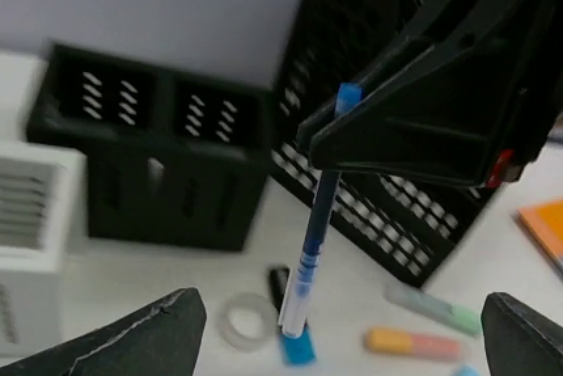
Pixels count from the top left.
- The green highlighter at (x=457, y=317) never gets reached by a sideways scan starting at the image centre if the scan goes which way, right or left?
[a] right
[b] left
- b
- To nudge the green highlighter at (x=457, y=317) with the gripper, which way should the gripper head, right or left, from the camera's view?
[a] right
[b] left
- a
- Suppose the planner flips the frame vertically. Which side, left or right, holds the orange highlighter at (x=382, y=338)?
[a] right
[b] left
- a
